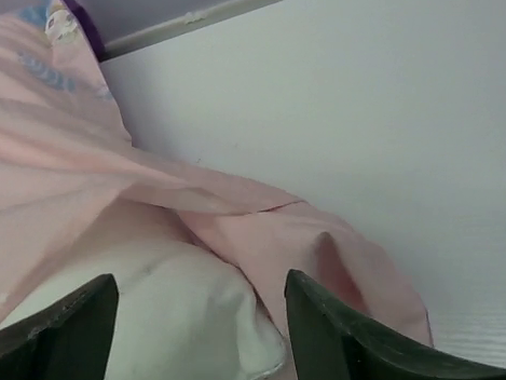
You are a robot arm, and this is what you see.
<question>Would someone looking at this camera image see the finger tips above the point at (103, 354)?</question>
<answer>yes</answer>
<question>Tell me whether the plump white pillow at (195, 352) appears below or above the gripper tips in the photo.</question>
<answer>below</answer>
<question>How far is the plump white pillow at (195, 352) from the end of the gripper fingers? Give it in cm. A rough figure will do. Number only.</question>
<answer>9</answer>
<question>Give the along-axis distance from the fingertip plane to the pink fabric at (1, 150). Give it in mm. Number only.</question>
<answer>181</answer>
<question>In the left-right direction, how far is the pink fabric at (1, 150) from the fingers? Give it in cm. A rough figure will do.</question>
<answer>left 16</answer>
